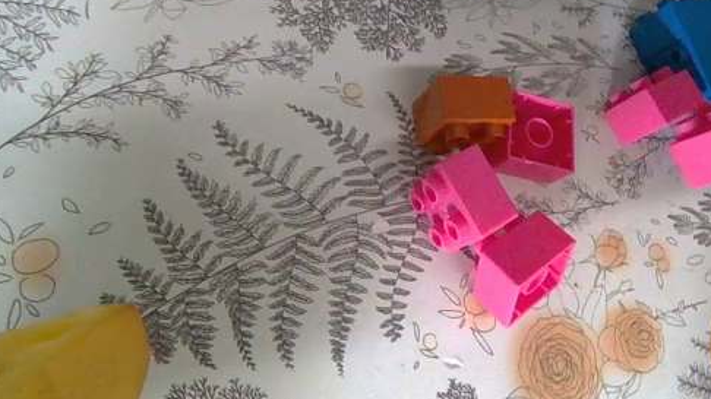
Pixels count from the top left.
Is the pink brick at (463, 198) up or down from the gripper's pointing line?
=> Down
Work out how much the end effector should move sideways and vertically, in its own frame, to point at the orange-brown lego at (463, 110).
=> Right: 0.6 inches / down: 0.8 inches
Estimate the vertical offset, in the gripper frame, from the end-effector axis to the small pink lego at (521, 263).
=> Down: 2.5 inches
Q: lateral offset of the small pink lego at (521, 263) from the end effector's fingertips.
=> Right: 1.4 inches
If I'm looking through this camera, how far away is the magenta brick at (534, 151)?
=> Approximately 9.3 inches
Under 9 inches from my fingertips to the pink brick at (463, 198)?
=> Yes
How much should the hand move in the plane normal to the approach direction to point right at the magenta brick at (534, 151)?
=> Right: 1.8 inches / down: 1.7 inches
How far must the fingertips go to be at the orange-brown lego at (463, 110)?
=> Approximately 5.2 inches
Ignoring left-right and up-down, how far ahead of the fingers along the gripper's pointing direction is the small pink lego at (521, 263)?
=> Approximately 3.6 inches
